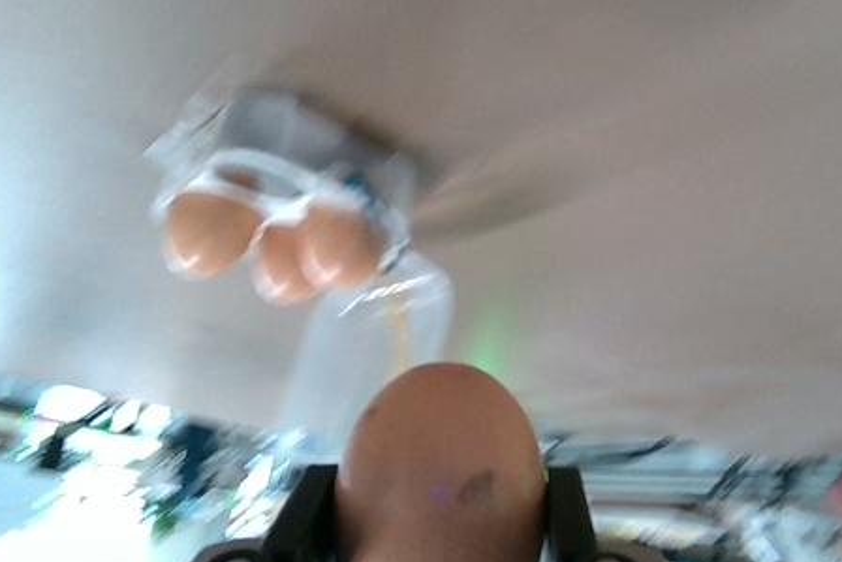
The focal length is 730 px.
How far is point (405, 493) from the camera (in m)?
0.14
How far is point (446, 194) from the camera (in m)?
0.37
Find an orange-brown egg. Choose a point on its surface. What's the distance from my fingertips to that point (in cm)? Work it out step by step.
Where the fingertips would meet: at (445, 506), depth ~ 16.4 cm
Orange-brown egg: at (440, 483), depth ~ 13.5 cm
Forward = object depth - fingertip depth = 13.5 - 16.4 = -2.9 cm
Right of the fingertips ~ 0.1 cm
Down from the fingertips ~ -1.5 cm
Total distance = sqrt(forward**2 + right**2 + down**2) = sqrt((-2.9)**2 + 0.1**2 + (-1.5)**2) = 3.3 cm
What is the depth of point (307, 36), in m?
0.27
